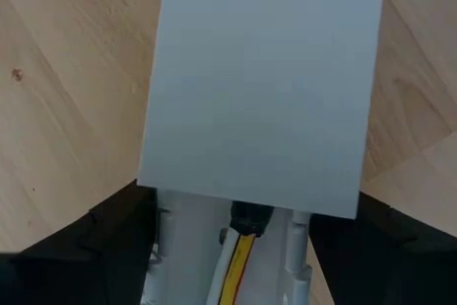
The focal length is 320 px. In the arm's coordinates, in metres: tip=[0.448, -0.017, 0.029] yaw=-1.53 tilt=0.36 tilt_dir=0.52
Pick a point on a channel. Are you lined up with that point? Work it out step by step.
Channel: at (163, 247)
Going straight down, the gripper lands at: (229, 186)
Offset right in the picture ≈ -0.019 m
Offset up in the picture ≈ -0.015 m
Picture right, in the arm's axes = (cos(yaw), sin(yaw)) = (cos(-1.53), sin(-1.53)) = (0.041, -0.999)
Picture up, in the arm's axes = (-sin(yaw), cos(yaw)) = (0.999, 0.041)
Move = offset right · picture right + offset up · picture up = -0.019 · (0.041, -0.999) + (-0.015) · (0.999, 0.041) = (-0.016, 0.018) m
New position = tip + move = (0.448, -0.017) + (-0.016, 0.018) = (0.432, 0.001) m
Length of the move = √((-0.016)² + 0.018²) = 0.024 m
Lined up (within 0.02 m)? 0.024 ≥ 0.02, so no
